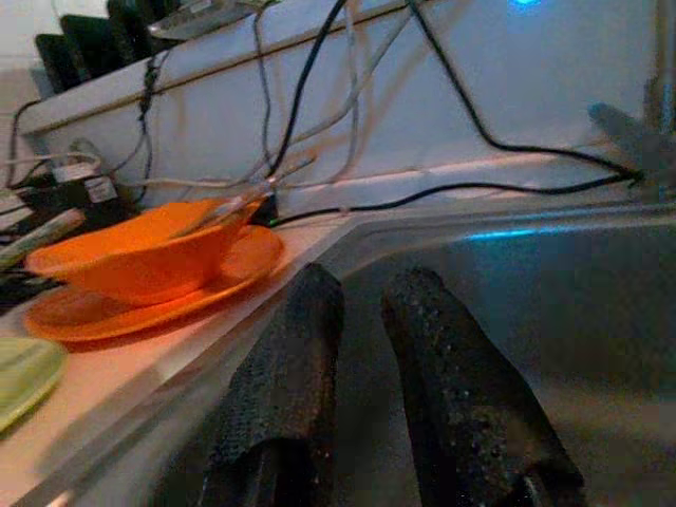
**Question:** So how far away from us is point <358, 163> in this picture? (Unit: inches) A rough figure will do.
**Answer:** I'd estimate 19 inches.

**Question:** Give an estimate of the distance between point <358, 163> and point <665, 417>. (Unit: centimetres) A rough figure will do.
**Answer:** That's roughly 35 centimetres.

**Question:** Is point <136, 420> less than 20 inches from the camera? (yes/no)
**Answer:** Yes.

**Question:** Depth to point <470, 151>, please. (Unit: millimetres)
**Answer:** Point <470, 151> sits about 421 millimetres away.

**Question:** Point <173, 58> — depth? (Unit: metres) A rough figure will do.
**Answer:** About 0.52 metres from the camera.

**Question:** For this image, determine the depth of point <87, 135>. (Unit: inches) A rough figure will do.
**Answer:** The camera is 27 inches from point <87, 135>.

